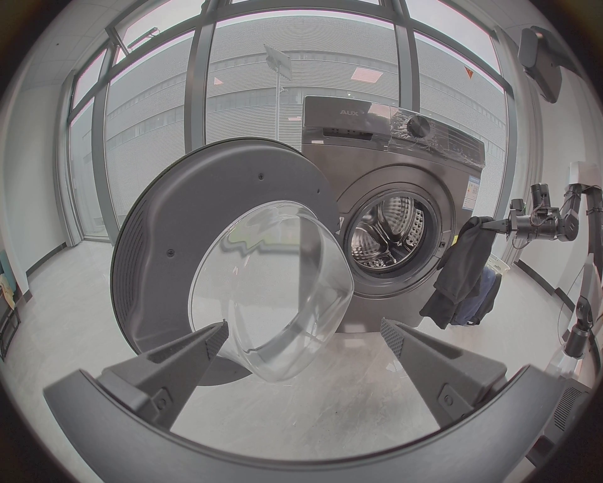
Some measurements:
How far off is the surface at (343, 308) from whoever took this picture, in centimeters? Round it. It's 30 centimeters away.
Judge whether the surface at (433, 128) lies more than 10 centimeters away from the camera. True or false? true
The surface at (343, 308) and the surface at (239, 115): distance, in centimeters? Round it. Estimated: 129 centimeters.
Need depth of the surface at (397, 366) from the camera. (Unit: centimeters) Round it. Approximately 49 centimeters.
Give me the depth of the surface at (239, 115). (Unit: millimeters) It's roughly 924 millimeters from the lens.
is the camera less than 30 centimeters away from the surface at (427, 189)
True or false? false
